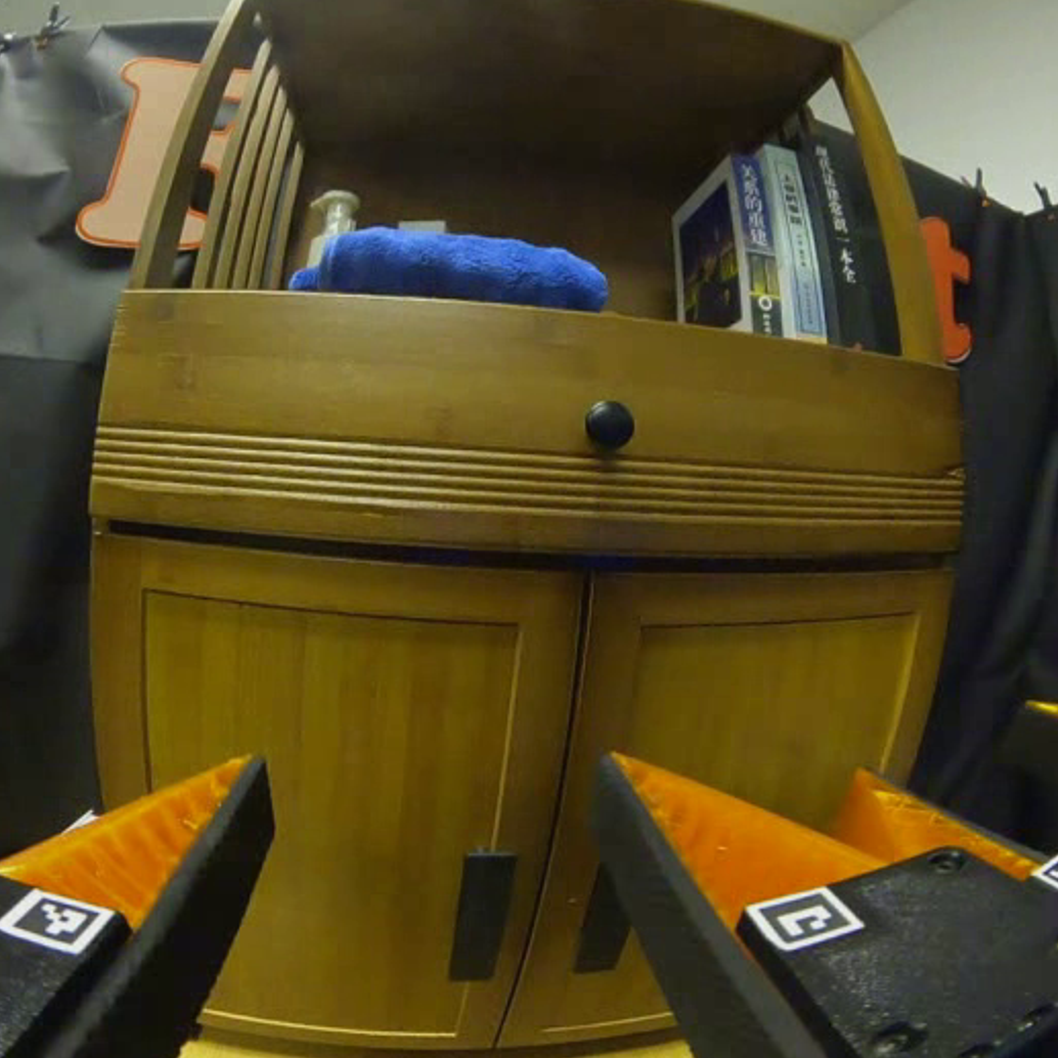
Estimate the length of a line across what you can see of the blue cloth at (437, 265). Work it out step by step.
Actual size ≈ 17.4 cm
Edge pixels: (324, 257), (603, 277)
Size in the image = √((603 − 324)² + (277 − 257)²) = 280 px
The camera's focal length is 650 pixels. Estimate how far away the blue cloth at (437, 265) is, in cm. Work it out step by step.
Distance = focal length × actual size / size in the image = 650 × 17.4 / 280 = 40.4 cm
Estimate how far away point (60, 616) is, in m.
0.60
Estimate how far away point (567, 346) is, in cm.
33.4
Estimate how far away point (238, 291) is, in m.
0.33
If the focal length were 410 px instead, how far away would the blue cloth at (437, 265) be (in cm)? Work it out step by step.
Distance = focal length × actual size / size in the image = 410 × 17.4 / 280 = 25.5 cm
